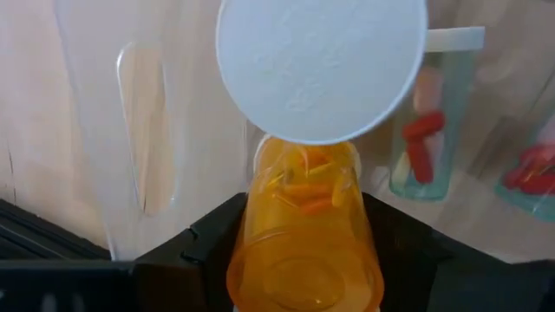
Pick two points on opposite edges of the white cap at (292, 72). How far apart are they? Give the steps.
Real span ≈ 4.2 cm
Opposite edges: (221, 72), (416, 72)
Span in pixels = 416 − 221 = 195 px
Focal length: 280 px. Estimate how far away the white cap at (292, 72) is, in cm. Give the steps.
Distance from the camera = focal length × real span / span in pixels = 280 × 4.2 / 195 = 6.0 cm
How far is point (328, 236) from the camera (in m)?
0.07
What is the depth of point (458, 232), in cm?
13.6
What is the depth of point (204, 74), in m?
0.14
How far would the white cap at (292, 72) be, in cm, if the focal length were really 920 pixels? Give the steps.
Distance from the camera = focal length × real span / span in pixels = 920 × 4.2 / 195 = 19.8 cm
